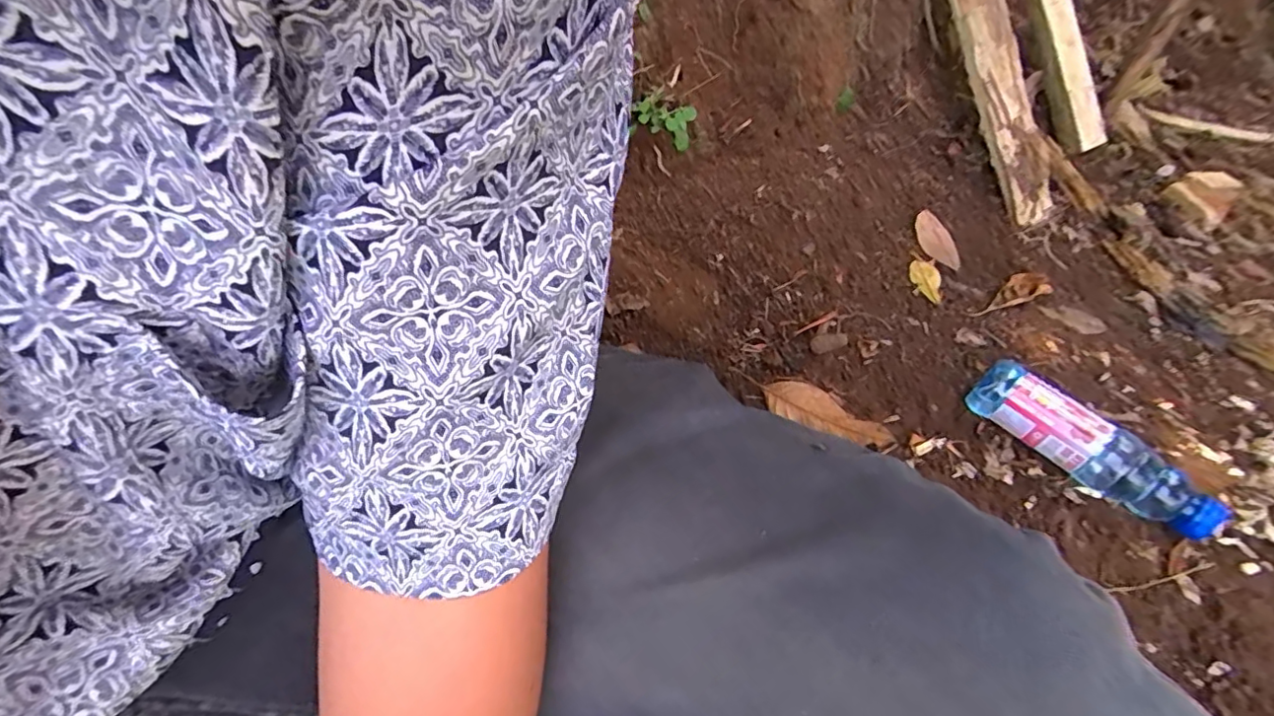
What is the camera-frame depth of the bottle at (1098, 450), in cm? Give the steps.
Edges: (979, 379), (1222, 529)
True size parallel to the image plane ~ 28.6 cm
Size in pixels = sqrt((1222 - 979)**2 + (529 - 379)**2) = 286 px
Focal length ~ 580 px
Distance from the camera = focal length * true size / size in pixels = 580 * 28.6 / 286 = 58.0 cm
